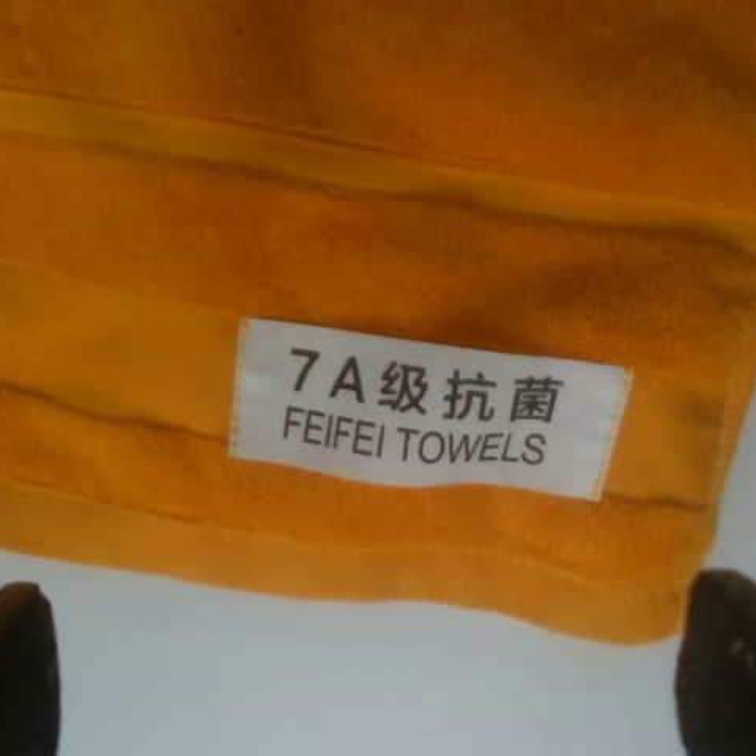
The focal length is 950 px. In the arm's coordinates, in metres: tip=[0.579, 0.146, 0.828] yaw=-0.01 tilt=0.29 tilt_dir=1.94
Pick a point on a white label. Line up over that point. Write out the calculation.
White label: pixel (364, 408)
Going straight down, the gripper lands at: (384, 477)
Gap right in the picture ≈ -0.004 m
Gap up in the picture ≈ 0.014 m
Picture right, in the arm's axes = (cos(yaw), sin(yaw)) = (cos(-0.01), sin(-0.01)) = (1.000, -0.010)
Picture up, in the arm's axes = (-sin(yaw), cos(yaw)) = (0.010, 1.000)
Move = gap right · picture right + gap up · picture up = -0.004 · (1.000, -0.010) + 0.014 · (0.010, 1.000) = (-0.004, 0.014) m
Goal = tip + move = (0.579, 0.146) + (-0.004, 0.014) = (0.575, 0.160) m
Distance to move = √((-0.004)² + 0.014²) = 0.015 m
Lined up before moving (within 0.02 m)? 0.015 < 0.02, so yes
